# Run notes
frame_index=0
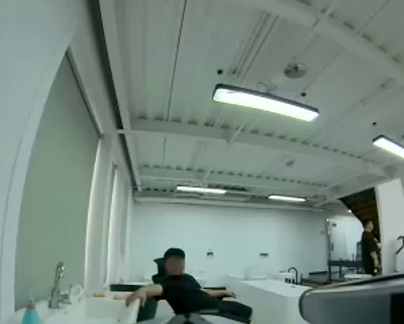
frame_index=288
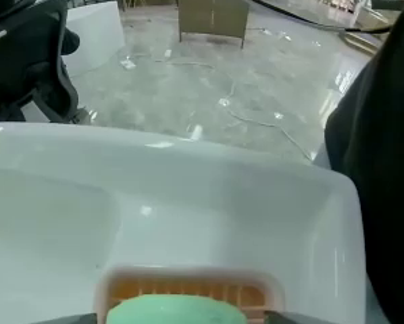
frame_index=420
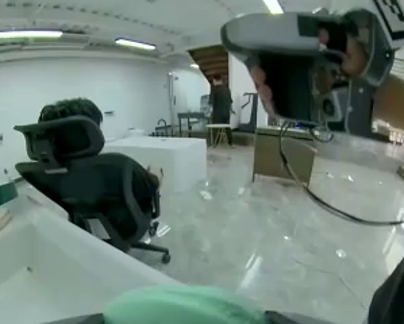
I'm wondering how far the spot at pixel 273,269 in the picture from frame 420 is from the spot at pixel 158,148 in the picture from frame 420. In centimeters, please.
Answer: 191cm
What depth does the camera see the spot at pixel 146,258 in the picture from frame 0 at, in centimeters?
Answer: 415cm
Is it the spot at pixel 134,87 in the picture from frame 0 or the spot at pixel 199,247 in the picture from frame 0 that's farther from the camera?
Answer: the spot at pixel 199,247 in the picture from frame 0
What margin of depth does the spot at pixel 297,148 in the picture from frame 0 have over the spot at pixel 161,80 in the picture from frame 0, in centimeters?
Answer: 109cm
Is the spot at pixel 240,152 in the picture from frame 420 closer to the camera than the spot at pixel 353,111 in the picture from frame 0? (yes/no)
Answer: no
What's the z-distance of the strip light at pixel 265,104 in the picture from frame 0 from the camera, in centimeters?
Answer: 209cm
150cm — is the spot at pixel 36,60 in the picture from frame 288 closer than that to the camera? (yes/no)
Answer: yes
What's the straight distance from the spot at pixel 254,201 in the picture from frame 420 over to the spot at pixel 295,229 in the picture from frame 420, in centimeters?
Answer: 69cm
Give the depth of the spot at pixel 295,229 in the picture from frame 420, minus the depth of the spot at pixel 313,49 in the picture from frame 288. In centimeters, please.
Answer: -101cm
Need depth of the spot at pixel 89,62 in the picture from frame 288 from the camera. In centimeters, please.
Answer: 205cm
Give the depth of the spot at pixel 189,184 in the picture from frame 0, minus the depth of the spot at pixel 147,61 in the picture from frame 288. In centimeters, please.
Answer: 241cm
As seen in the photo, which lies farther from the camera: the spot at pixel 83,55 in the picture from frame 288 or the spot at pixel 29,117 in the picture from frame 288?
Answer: the spot at pixel 83,55 in the picture from frame 288
